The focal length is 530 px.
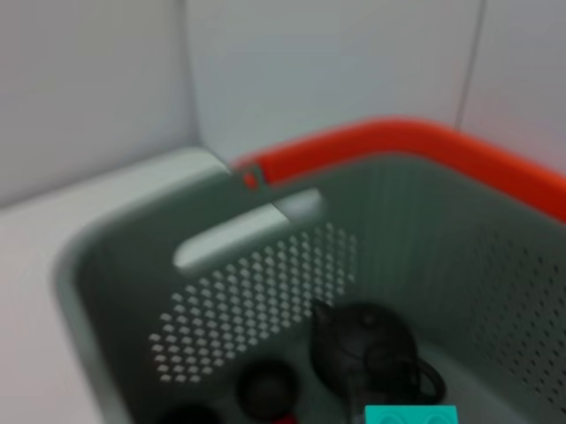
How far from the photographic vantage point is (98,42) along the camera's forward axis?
0.603 meters

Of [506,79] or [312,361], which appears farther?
[312,361]

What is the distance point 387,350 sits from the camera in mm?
374

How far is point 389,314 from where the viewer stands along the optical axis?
40.3 cm

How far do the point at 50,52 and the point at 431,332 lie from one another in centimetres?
48.1

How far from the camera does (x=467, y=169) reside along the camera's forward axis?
1.118 feet

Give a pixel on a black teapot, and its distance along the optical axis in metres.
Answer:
(367, 344), 0.378 metres

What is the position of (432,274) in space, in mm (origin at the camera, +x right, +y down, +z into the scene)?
(106, 45, 398)

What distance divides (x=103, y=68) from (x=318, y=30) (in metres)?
0.292

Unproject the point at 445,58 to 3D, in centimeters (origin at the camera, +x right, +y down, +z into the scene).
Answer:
(10.5, -10.4, 36.1)

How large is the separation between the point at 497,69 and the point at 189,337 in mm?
264

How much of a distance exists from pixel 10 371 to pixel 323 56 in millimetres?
368

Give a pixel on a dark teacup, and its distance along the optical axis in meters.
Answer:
[266,388], 0.403 meters

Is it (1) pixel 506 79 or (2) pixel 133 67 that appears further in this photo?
(2) pixel 133 67

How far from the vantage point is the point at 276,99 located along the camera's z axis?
1.761 ft

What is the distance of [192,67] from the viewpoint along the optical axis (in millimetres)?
660

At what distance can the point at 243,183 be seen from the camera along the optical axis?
329mm

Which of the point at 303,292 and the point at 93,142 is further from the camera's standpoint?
the point at 93,142

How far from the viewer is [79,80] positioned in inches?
24.13
